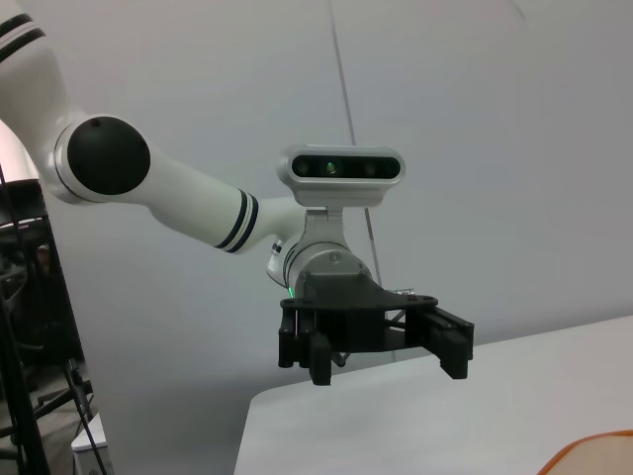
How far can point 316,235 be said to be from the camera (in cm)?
47.0

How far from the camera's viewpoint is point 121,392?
84.0 centimetres

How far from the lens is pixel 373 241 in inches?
33.01

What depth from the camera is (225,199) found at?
0.493m

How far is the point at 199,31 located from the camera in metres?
0.781

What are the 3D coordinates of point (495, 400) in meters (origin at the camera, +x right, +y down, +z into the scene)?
(0.197, 0.185, 0.693)

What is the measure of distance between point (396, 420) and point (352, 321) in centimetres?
36.6

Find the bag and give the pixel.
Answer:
[598, 454]

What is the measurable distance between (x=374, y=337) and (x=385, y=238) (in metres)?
0.479

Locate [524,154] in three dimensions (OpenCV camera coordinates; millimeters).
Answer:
(278, -116, 832)

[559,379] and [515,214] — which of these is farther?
[515,214]

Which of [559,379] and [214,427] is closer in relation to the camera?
[559,379]

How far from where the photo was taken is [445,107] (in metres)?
0.815

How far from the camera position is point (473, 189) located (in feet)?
2.740

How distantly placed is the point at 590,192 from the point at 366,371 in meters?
0.403

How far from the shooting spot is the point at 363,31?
0.792 m

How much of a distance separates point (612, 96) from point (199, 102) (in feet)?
1.837
